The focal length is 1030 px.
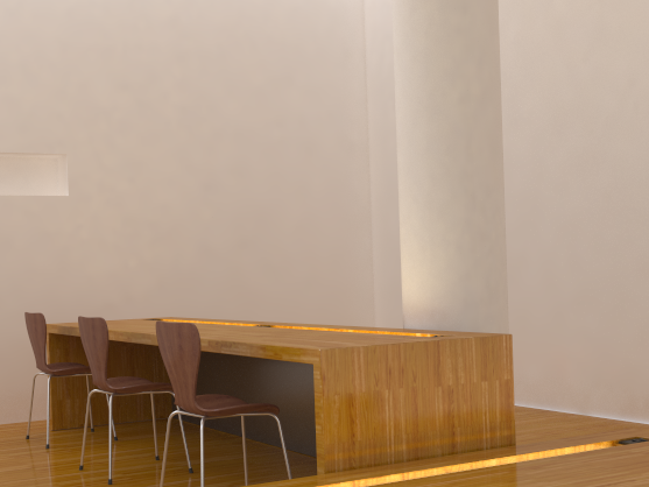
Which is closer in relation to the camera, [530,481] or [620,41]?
[530,481]

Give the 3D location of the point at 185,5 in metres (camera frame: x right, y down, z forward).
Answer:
(-0.92, -1.57, 6.94)

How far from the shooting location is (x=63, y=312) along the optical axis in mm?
6436

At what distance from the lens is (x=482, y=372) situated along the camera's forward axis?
136 inches

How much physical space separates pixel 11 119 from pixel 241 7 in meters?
1.78

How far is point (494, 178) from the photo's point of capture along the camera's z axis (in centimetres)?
407

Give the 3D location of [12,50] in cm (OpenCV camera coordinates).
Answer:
(-189, -117, 636)

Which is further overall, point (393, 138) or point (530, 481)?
point (393, 138)

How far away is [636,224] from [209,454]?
249cm

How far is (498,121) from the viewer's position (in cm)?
411

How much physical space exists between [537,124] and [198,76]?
2317 millimetres

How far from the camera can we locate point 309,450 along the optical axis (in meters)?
4.73

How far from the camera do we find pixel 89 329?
4.42 metres

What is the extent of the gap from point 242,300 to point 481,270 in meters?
3.27

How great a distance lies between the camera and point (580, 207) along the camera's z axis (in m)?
5.72

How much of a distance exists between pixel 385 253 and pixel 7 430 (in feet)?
9.51

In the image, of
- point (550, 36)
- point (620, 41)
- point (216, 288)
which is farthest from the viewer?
point (216, 288)

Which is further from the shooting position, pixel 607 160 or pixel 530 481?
pixel 607 160

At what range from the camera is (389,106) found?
7.36m

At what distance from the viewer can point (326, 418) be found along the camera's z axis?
3151mm

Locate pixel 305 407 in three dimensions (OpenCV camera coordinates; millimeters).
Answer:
(-86, 758, 4751)

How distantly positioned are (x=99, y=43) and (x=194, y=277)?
1.61 meters

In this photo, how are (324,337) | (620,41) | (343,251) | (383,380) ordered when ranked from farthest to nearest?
(343,251), (620,41), (324,337), (383,380)
